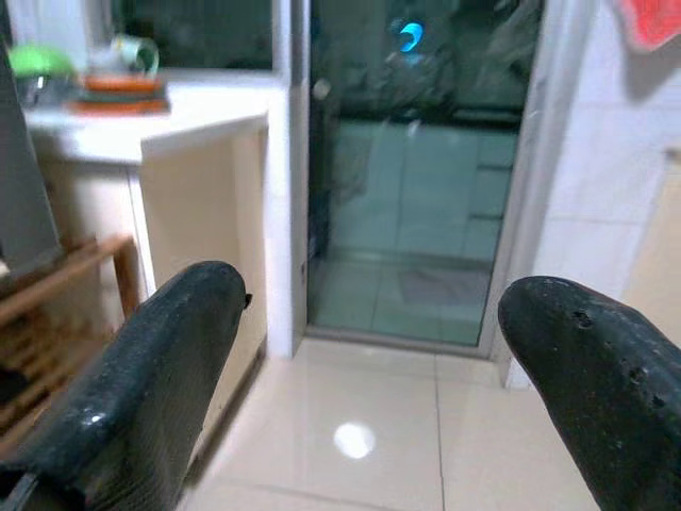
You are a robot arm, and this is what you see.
Let me know the depth of the point at x=550, y=102.
[A] 41 cm [B] 19 cm [C] 89 cm
[C]
Is the orange dish seen at x=118, y=94 more than 200 cm from where the picture was taken?
[A] No [B] Yes
[A]
How far away from the viewer does the point at x=620, y=195 sit?
[A] 153 cm [B] 86 cm [C] 48 cm [D] 272 cm
[B]
Estimate how far from the lens the point at x=620, y=419 is.
[A] 3 cm [B] 1 cm [C] 7 cm [D] 2 cm
[C]
How far back from the lens is the point at x=623, y=88?
[A] 17 cm [B] 29 cm [C] 82 cm [D] 49 cm
[C]
Could you estimate how far the point at x=108, y=96 is from the camera?
[A] 83 cm [B] 118 cm [C] 59 cm
[A]
Between the point at x=620, y=195 and the orange dish seen at x=118, y=94, what's the distance?
[A] 103 cm [B] 211 cm [C] 432 cm [D] 50 cm
[A]
In this photo, does the point at x=265, y=219 lie less than 70 cm from the point the shot was taken from?
[A] Yes [B] No
[B]
